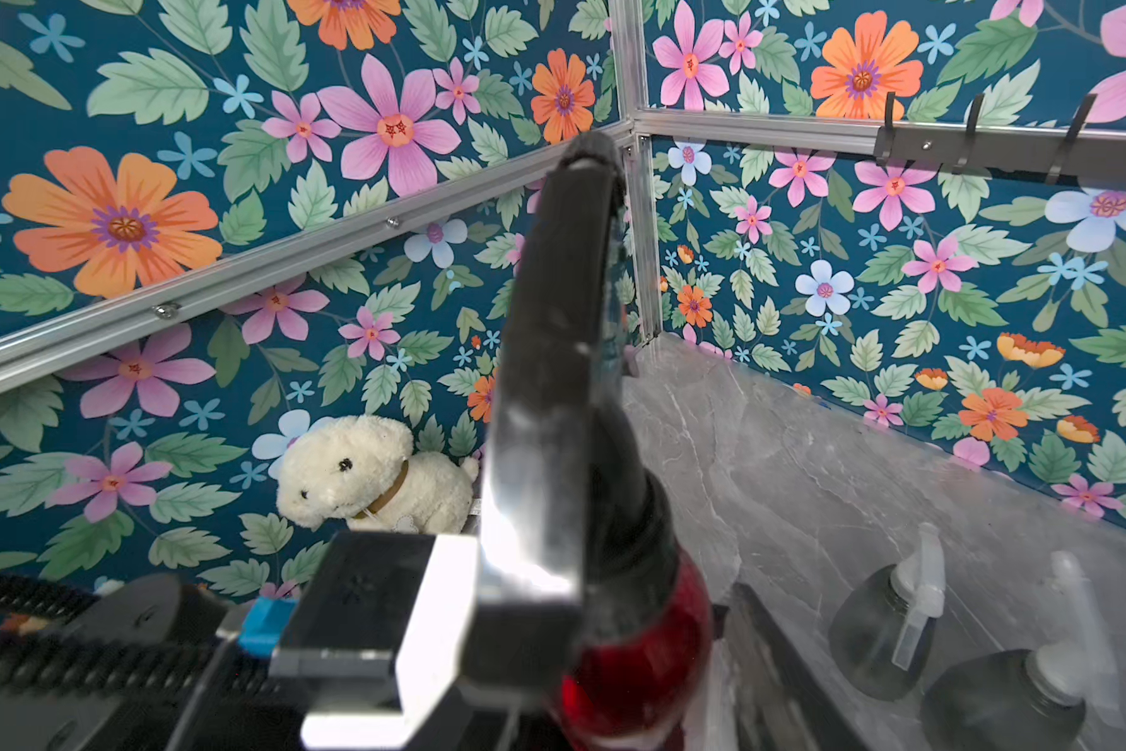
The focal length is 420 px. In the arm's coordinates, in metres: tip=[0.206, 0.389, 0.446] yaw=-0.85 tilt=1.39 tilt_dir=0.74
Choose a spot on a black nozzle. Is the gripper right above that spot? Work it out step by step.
Black nozzle: pixel (559, 365)
Where the gripper would land: (623, 610)
Error right in the image ≈ 0.000 m
Error up in the image ≈ -0.007 m (measured in the arm's xy plane; from this camera angle, the point appears above the landing spot)
Image right, in the arm's axes = (cos(yaw), sin(yaw)) = (cos(-0.85), sin(-0.85)) = (0.660, -0.751)
Image up, in the arm's axes = (-sin(yaw), cos(yaw)) = (0.751, 0.660)
Move = error right * image right + error up * image up = 0.000 * (0.660, -0.751) + (-0.007) * (0.751, 0.660) = (-0.005, -0.005) m
Goal = tip + move = (0.206, 0.389) + (-0.005, -0.005) = (0.201, 0.384) m
Distance to move = sqrt((-0.005)^2 + (-0.005)^2) = 0.007 m
Lined up (within 0.02 m)? 0.007 < 0.02, so yes
